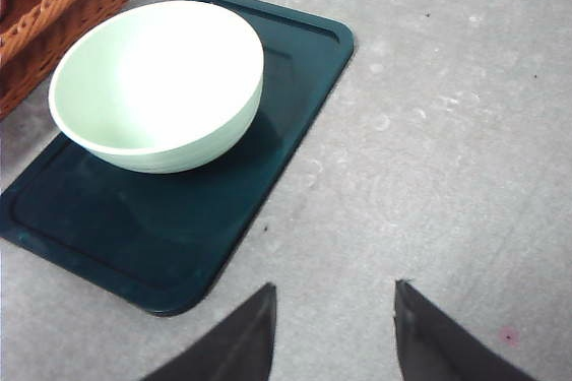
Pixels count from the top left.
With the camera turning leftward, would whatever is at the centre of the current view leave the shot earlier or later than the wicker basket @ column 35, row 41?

earlier

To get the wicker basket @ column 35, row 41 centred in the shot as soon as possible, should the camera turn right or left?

left

